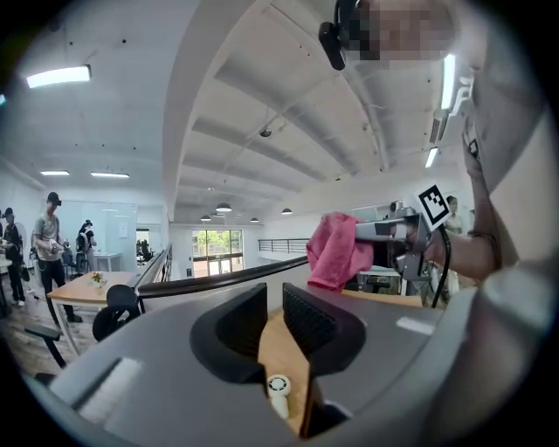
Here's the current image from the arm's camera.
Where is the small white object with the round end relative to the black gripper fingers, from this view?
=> between them, toward the bottom
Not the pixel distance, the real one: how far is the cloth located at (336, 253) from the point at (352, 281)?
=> Straight-line distance, the cloth located at (336, 253) to the point at (352, 281): 142 cm.
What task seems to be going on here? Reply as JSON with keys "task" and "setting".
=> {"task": "handling a pink cloth with a hand-held gripper", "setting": "large indoor room with other people working"}
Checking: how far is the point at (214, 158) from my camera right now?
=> The camera's distance to the point at (214, 158) comes out to 368 cm.
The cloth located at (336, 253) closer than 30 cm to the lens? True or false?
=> true
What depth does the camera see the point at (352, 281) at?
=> The point at (352, 281) appears at a camera distance of 123 cm.
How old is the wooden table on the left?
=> Can't tell the table's age from a photo.
